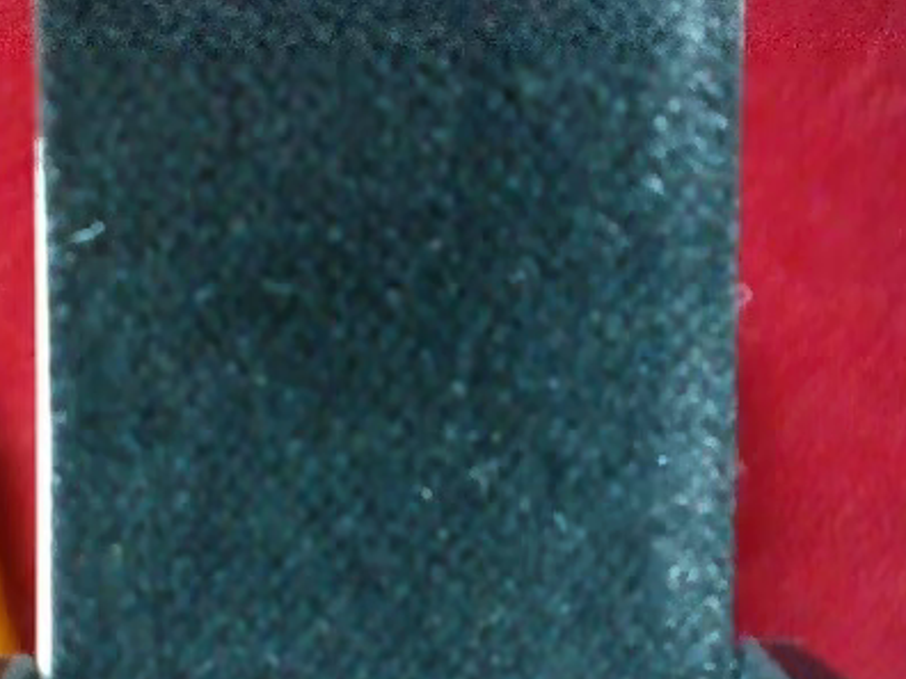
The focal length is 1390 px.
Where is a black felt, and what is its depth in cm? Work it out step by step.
Position in the image: (390, 108)
Edge pixels: (53, 392), (733, 392)
Span in pixels = 733 - 53 = 680 px
Real span ≈ 4.8 cm
Depth = focal length × real span / span in pixels = 1390 × 4.8 / 680 = 9.8 cm
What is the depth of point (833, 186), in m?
0.203
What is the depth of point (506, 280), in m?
0.097
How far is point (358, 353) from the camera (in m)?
0.097
